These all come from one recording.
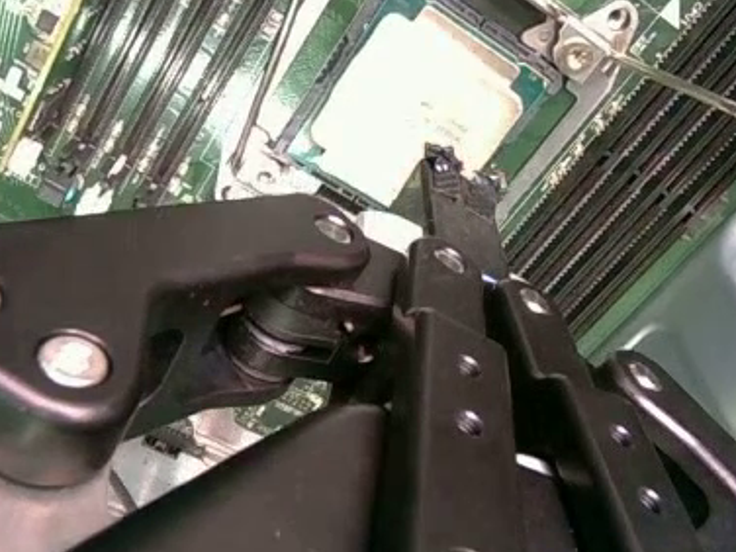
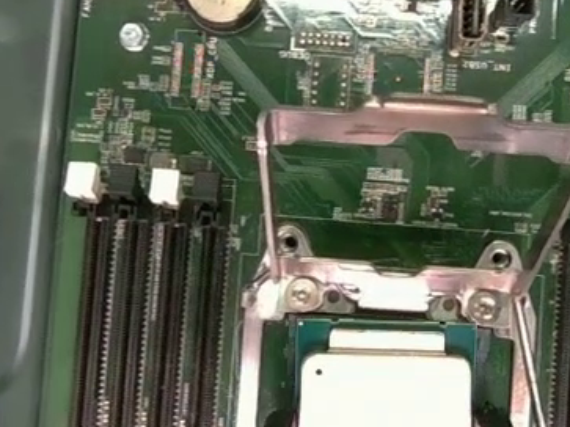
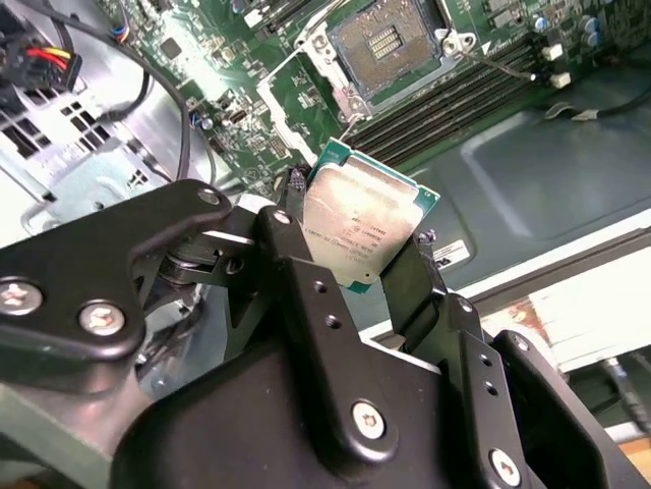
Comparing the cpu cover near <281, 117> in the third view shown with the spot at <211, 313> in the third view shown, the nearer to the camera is the cpu cover near <281, 117> in the third view shown.
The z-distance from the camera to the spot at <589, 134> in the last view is 237 mm.
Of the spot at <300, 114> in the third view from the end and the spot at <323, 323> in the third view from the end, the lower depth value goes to the spot at <323, 323> in the third view from the end.
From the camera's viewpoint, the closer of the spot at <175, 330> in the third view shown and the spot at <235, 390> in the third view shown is the spot at <235, 390> in the third view shown.
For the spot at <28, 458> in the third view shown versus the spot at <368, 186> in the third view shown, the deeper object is the spot at <368, 186> in the third view shown.
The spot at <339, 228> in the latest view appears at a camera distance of 149 mm.
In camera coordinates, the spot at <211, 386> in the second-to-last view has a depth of 167 mm.
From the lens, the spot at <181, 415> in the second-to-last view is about 168 mm away.
